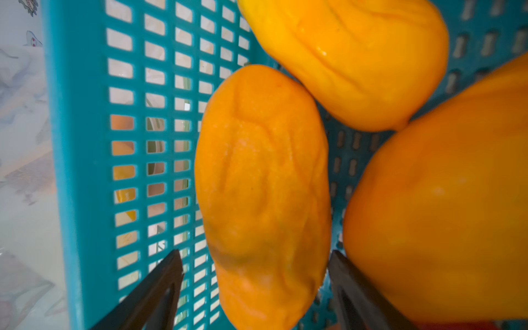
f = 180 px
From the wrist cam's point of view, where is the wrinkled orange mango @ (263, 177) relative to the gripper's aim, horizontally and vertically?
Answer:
About 1 mm to the right and 49 mm up.
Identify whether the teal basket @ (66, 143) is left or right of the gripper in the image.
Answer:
That's left.
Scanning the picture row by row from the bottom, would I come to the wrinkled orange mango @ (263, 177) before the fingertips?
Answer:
No.
